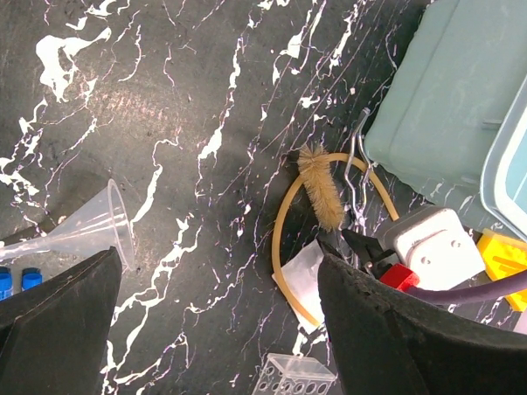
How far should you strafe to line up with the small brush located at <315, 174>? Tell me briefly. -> That's 8.9 cm right.
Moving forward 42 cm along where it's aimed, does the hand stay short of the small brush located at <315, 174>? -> no
